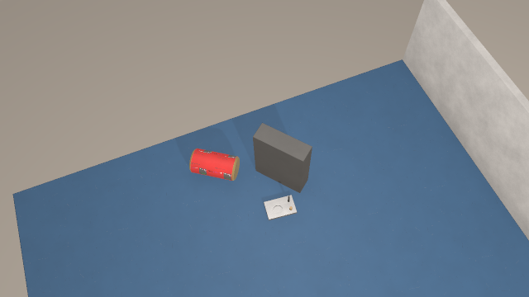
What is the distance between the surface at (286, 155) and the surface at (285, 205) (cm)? 18 centimeters
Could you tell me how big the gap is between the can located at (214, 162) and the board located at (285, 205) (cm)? 10 centimeters
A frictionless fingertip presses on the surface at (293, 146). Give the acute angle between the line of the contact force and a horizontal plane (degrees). 90°
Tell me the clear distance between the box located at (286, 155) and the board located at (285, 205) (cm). 2 centimeters
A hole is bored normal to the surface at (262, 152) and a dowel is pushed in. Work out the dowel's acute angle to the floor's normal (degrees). 90°
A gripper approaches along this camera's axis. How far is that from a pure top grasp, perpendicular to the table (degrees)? 29°
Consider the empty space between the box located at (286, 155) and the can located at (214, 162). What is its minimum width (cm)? 4 centimeters
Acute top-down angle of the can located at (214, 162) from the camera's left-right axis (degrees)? 13°
